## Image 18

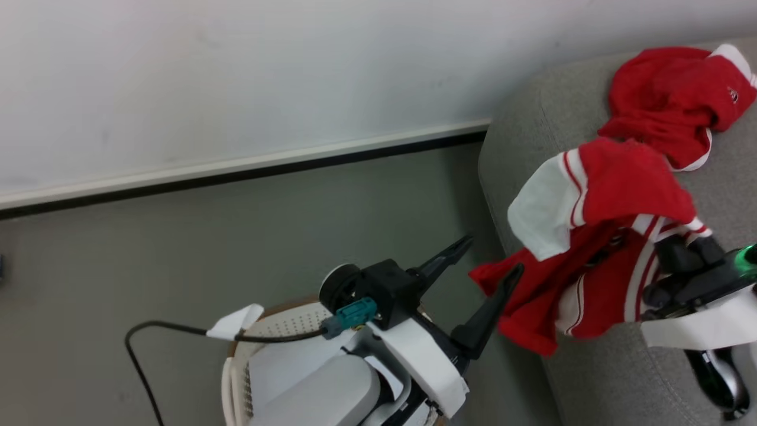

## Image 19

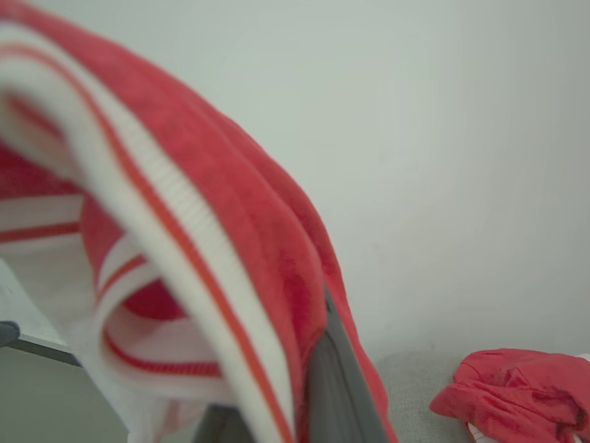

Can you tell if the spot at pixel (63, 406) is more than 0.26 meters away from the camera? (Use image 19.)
yes

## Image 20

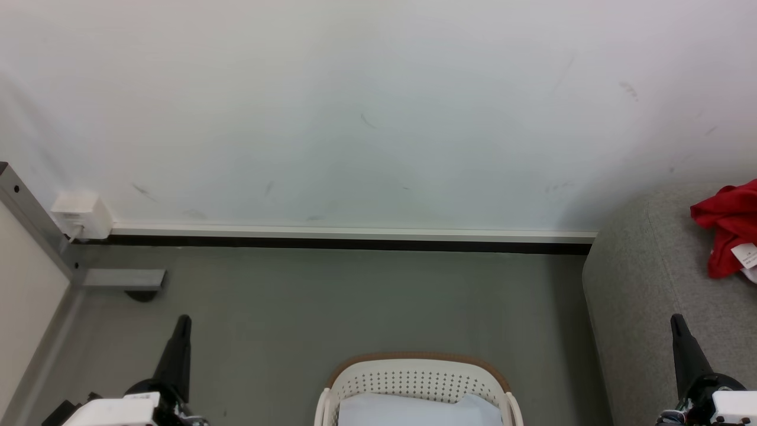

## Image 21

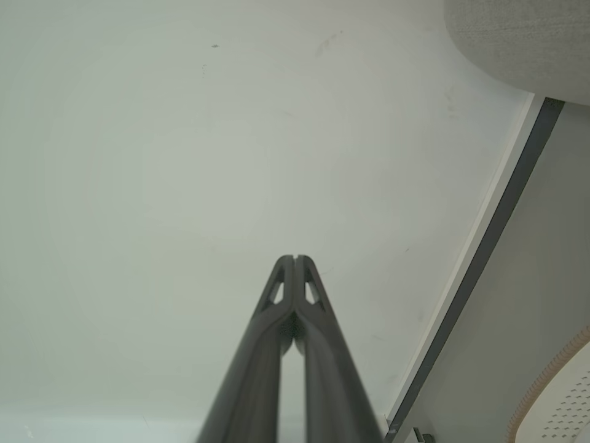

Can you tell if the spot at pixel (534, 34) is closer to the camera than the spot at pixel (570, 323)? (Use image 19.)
yes

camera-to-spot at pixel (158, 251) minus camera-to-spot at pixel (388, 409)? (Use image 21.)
approx. -0.324 meters

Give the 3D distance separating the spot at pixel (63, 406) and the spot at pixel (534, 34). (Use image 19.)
approx. 1.133 meters

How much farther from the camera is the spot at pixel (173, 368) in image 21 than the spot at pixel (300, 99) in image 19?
0.302 meters

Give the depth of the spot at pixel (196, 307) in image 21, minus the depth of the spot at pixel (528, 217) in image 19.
0.239 meters

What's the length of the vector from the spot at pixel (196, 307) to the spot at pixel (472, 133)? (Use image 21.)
approx. 0.675 meters

